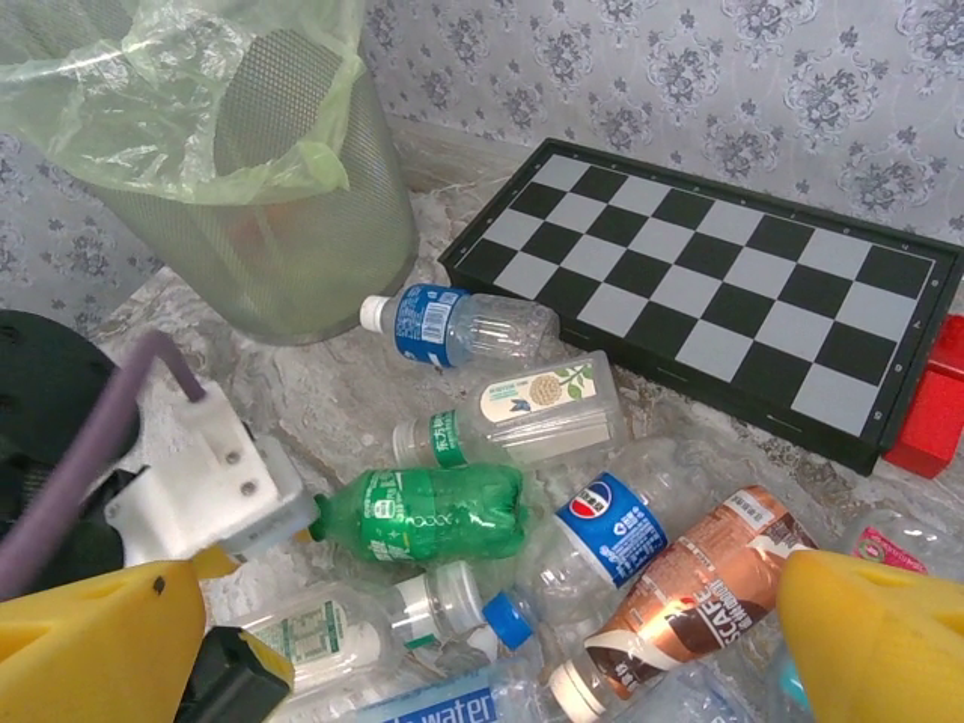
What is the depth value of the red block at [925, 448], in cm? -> 35 cm.
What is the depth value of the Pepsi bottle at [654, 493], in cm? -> 35 cm.
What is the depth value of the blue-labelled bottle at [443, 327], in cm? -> 45 cm.
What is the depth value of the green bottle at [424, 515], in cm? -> 37 cm.
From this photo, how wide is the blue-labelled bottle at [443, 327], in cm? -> 6 cm.
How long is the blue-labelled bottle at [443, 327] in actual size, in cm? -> 17 cm.
